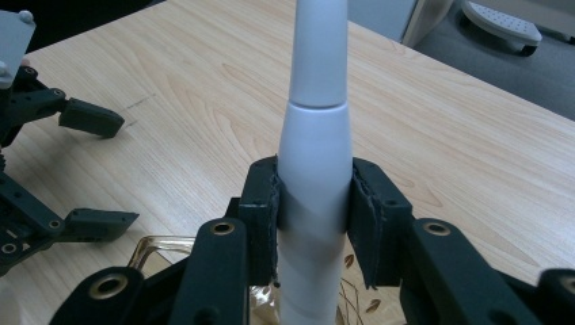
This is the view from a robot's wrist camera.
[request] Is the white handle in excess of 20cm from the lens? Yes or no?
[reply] No
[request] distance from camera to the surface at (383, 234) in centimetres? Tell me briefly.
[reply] Looks like 7.5cm.
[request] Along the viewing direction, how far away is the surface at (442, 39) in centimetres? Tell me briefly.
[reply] Roughly 146.4cm.
